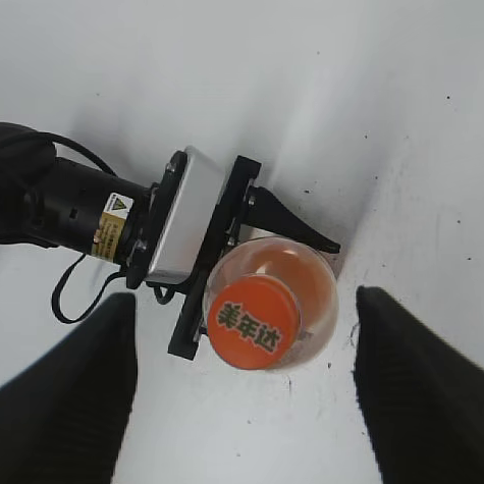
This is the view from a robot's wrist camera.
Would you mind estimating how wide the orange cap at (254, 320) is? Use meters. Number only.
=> 0.032
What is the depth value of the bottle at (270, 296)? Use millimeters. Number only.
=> 170
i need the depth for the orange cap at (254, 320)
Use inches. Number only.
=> 6.7
